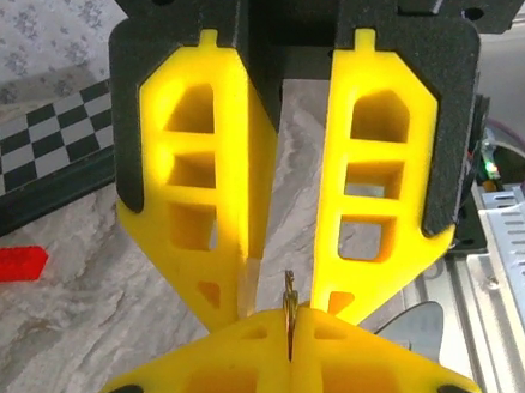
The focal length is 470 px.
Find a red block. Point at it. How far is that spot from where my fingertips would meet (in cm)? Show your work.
Where the fingertips would meet: at (288, 339), depth ~ 9.3 cm
Red block: at (7, 264), depth ~ 49.6 cm
Forward = object depth - fingertip depth = 49.6 - 9.3 = 40.3 cm
Right of the fingertips ~ -29.3 cm
Down from the fingertips ~ 7.3 cm
Straight-line distance = sqrt(forward**2 + right**2 + down**2) = sqrt(40.3**2 + (-29.3)**2 + 7.3**2) = 50.4 cm
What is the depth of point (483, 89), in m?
0.591
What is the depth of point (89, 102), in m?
0.655
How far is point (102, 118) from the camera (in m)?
0.622
